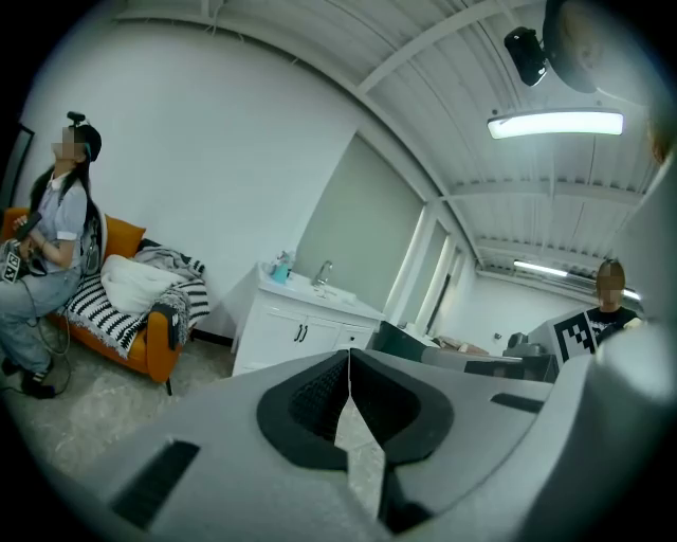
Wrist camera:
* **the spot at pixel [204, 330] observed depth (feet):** 3.5
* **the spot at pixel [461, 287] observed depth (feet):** 11.2
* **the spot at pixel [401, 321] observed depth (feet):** 8.8
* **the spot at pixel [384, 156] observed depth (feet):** 5.9
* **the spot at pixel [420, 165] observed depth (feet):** 6.4
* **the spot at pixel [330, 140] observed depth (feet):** 4.2
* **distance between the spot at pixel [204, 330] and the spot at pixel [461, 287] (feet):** 15.6
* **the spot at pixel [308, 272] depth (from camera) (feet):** 5.4
